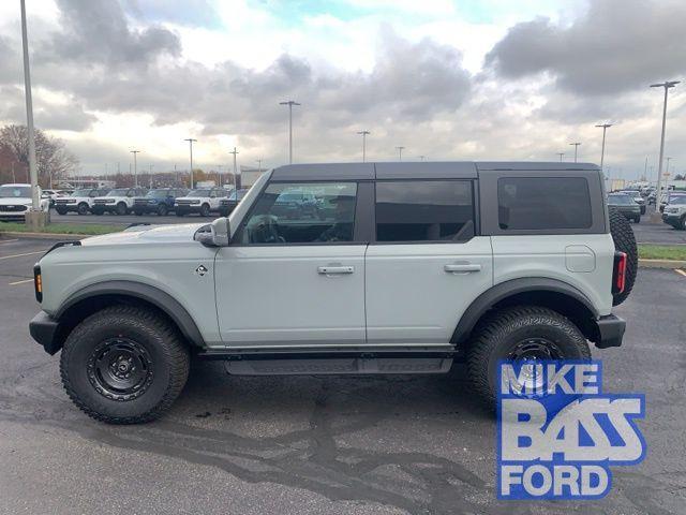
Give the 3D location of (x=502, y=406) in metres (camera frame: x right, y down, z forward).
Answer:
(1.16, 1.09, 3.94)

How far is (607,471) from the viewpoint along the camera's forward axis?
3.31 meters

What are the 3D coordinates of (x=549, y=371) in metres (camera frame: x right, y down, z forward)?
(1.50, 0.83, 3.93)

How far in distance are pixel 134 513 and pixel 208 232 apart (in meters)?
2.09

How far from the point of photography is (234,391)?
459 cm

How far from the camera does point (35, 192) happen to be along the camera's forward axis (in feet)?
60.1

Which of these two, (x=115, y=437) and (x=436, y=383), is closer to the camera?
(x=115, y=437)

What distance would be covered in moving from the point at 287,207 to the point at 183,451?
1812 mm

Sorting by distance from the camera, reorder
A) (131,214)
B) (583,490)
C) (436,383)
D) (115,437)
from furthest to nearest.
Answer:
(131,214)
(436,383)
(115,437)
(583,490)

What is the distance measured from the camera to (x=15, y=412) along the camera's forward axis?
4098 millimetres

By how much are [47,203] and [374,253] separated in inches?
864

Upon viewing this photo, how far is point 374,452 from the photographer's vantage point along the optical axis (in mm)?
3535

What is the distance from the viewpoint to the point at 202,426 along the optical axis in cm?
393

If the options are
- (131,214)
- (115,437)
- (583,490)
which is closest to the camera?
(583,490)

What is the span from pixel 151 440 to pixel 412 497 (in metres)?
1.85

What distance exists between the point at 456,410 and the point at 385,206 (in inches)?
66.2

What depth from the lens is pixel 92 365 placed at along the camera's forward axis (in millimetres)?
3902

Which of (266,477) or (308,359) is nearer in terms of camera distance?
(266,477)

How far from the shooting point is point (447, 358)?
156 inches

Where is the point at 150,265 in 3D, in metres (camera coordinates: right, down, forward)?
(-1.37, 0.06, 3.84)

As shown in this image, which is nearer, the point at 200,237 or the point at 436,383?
the point at 200,237

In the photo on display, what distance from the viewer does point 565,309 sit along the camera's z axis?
4.07 metres

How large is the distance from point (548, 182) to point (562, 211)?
9.2 inches
